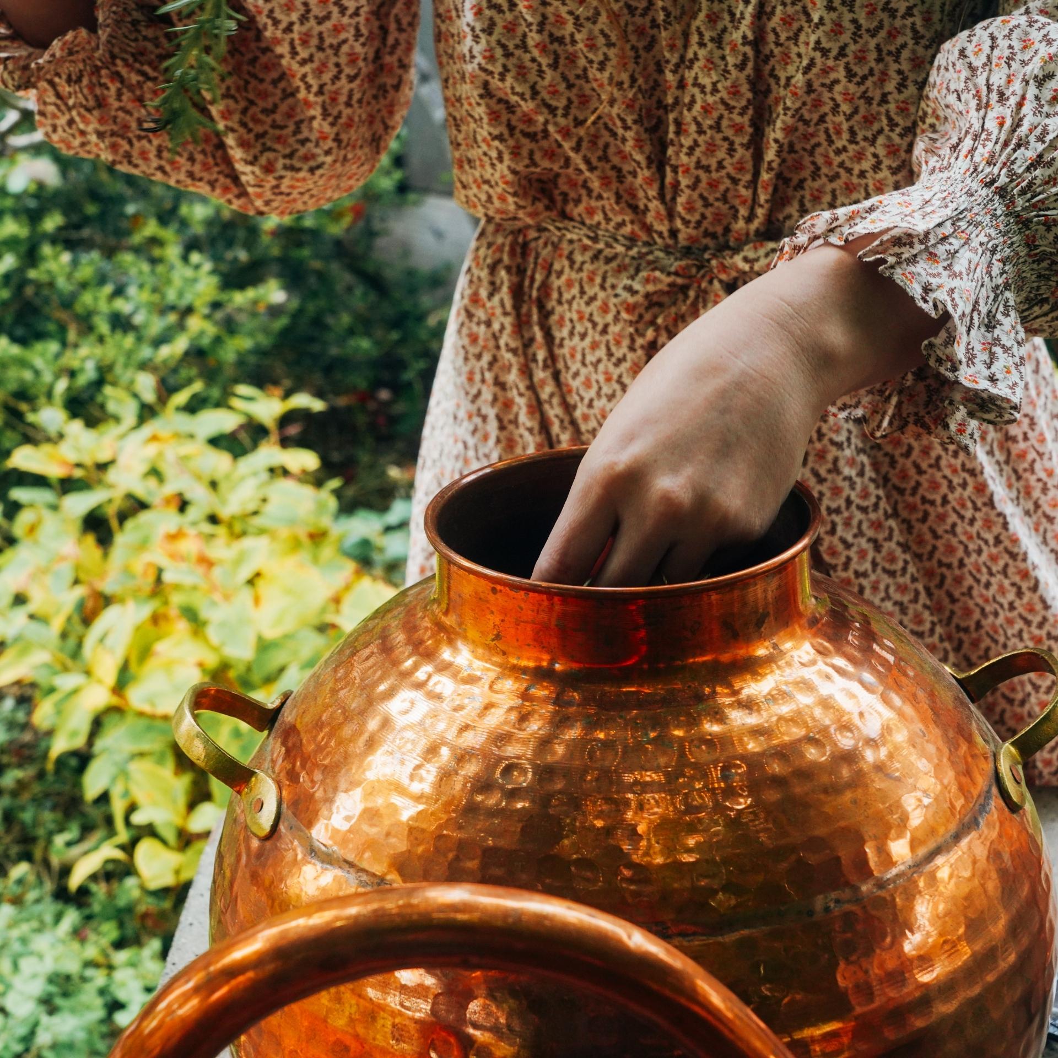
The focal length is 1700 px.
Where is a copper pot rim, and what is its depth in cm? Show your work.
Pixel: (601, 590)
Edges: (426, 530), (807, 549)
Apparent span = √((807 - 426)² + (549 - 530)²) = 381 px
Physical span ≈ 16.4 cm
Distance from the camera = focal length × physical span / apparent span = 1700 × 16.4 / 381 = 73.2 cm
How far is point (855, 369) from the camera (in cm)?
79.9
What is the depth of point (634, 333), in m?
1.134
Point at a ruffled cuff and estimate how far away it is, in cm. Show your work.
Pixel: (939, 280)
Edges: (917, 183), (968, 448)
Apparent span = √((968 - 917)² + (448 - 183)²) = 270 px
Physical span ≈ 13.1 cm
Distance from the camera = focal length × physical span / apparent span = 1700 × 13.1 / 270 = 82.5 cm
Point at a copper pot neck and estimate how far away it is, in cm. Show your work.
Pixel: (601, 610)
Edges: (439, 556), (807, 617)
Apparent span = √((807 - 439)² + (617 - 556)²) = 373 px
Physical span ≈ 16.0 cm
Distance from the camera = focal length × physical span / apparent span = 1700 × 16.0 / 373 = 72.9 cm
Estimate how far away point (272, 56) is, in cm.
111.0
